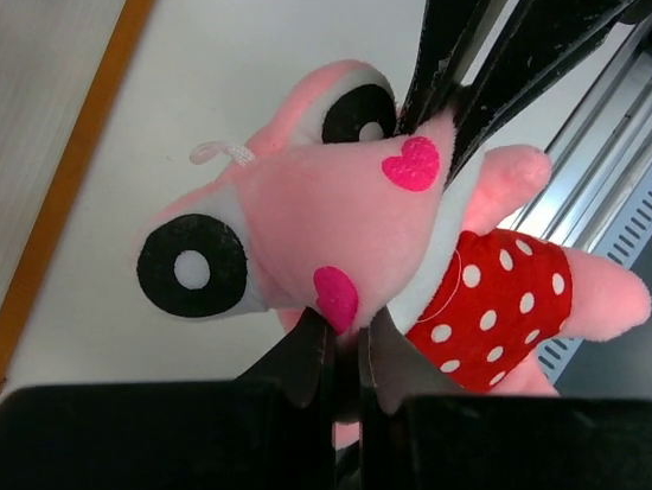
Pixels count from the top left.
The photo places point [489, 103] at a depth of 0.109m.
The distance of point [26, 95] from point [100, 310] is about 0.208m.
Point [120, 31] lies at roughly 0.419m from the camera.
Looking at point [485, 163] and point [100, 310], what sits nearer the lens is point [485, 163].
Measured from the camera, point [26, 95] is 0.428m away.
